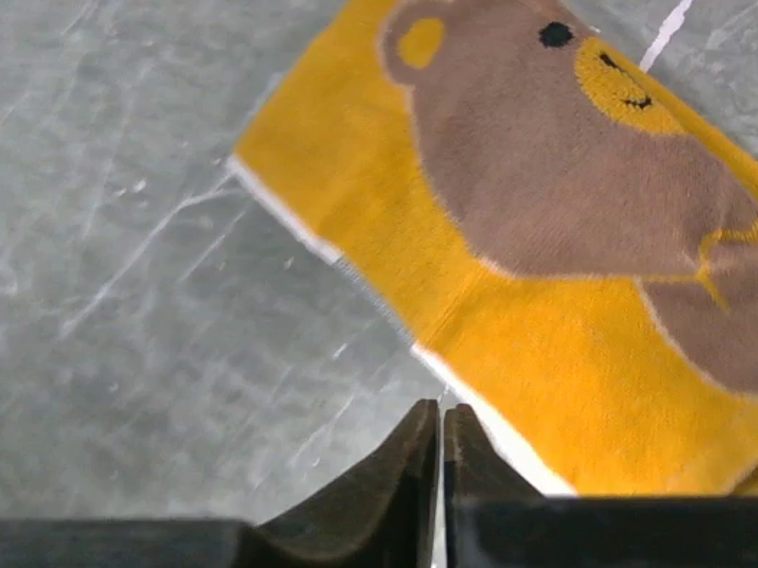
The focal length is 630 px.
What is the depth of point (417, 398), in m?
0.255
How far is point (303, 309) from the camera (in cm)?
27.4
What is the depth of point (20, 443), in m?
0.338
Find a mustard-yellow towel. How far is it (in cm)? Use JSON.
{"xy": [644, 306], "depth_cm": 20.5}
